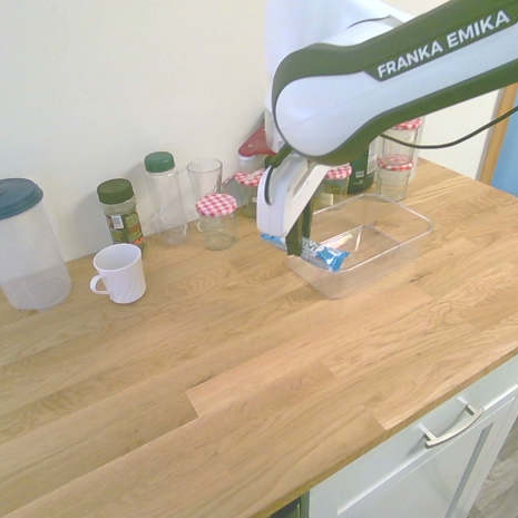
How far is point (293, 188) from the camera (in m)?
0.51
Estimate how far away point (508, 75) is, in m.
0.27
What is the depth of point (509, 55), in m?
0.27
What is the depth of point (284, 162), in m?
0.49
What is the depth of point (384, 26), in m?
0.38
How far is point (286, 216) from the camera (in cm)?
50.5
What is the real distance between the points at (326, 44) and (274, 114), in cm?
14.3
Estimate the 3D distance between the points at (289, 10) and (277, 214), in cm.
20.0
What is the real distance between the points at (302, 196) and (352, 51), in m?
0.23
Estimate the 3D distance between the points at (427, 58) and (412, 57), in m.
0.009
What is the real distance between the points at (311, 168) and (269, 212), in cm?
9.6
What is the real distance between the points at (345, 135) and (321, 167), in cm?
23.5
